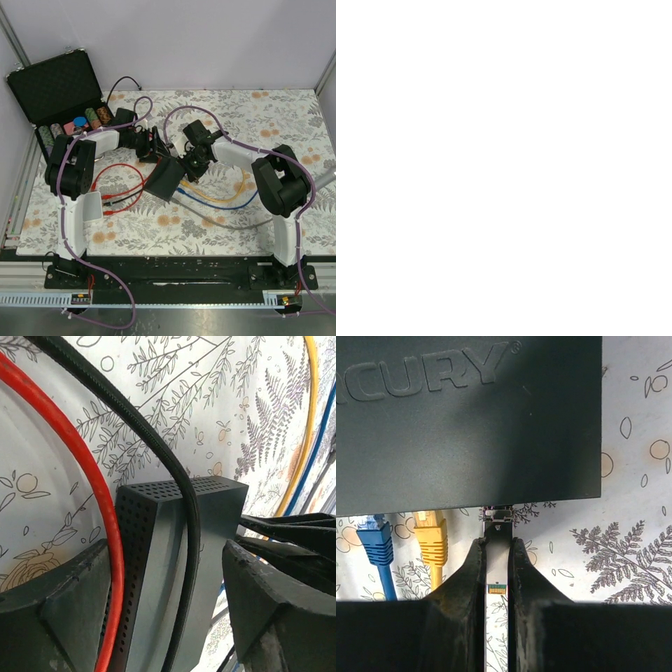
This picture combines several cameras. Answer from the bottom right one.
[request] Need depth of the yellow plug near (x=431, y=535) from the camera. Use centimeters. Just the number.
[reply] 14
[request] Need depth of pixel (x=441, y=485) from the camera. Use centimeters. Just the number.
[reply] 11
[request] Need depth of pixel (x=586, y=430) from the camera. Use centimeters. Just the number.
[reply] 10
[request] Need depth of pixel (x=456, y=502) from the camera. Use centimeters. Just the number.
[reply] 11
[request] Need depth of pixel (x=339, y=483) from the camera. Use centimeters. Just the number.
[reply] 12
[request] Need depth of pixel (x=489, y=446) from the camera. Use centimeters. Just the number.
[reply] 11
